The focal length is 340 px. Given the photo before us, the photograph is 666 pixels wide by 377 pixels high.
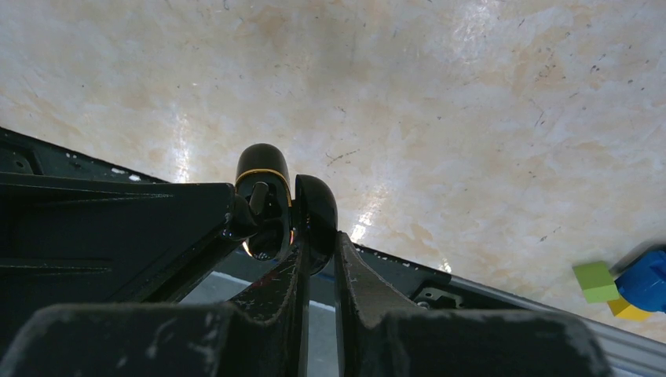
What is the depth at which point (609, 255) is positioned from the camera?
0.303 metres

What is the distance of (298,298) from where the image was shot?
0.253 feet

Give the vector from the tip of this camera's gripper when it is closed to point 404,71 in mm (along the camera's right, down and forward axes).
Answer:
(51, -99, 72)

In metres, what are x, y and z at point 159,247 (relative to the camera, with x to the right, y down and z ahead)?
(-0.049, 0.016, 0.095)

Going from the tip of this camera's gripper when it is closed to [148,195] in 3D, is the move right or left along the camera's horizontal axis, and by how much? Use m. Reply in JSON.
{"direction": "left", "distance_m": 0.051}

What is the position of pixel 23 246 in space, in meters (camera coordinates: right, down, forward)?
(-0.087, 0.016, 0.095)

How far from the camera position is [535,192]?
269mm

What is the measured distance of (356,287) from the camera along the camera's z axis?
0.281 feet

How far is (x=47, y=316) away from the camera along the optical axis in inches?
1.33

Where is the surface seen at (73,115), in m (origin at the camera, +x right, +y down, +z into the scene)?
(-0.223, -0.065, 0.288)

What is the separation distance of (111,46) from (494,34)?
257 millimetres

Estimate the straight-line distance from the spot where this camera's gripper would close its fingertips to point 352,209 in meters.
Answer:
0.166

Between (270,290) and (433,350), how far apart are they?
5.7 cm

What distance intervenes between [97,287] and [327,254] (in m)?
0.077

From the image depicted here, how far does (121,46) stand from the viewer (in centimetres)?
23.9

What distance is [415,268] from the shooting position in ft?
1.166

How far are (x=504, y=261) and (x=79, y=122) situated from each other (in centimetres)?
41.1

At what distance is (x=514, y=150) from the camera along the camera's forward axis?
0.248m

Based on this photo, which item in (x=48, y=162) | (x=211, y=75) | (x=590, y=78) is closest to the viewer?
(x=590, y=78)

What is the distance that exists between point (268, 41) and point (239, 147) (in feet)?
0.311

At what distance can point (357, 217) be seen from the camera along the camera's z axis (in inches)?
12.54

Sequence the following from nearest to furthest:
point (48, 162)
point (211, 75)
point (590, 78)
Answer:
1. point (590, 78)
2. point (211, 75)
3. point (48, 162)

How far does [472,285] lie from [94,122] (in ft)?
1.298

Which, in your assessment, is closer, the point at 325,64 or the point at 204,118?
the point at 325,64

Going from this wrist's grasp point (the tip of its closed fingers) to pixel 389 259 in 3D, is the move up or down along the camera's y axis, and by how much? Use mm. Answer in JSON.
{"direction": "down", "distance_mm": 51}

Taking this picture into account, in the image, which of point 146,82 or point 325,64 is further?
point 146,82

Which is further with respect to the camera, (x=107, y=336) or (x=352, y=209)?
(x=352, y=209)
